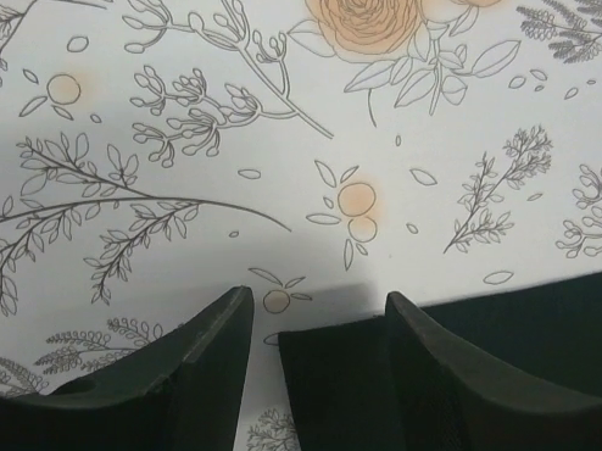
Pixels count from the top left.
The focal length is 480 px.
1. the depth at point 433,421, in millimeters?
83 mm, roughly.
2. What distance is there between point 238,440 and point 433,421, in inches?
It's about 3.7 in.
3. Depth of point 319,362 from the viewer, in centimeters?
Roughly 15.8 cm.
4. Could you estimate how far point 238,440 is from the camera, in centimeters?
Looks like 15.6 cm.
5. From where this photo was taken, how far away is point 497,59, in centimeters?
Roughly 16.1 cm.
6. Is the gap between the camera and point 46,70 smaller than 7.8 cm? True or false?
false
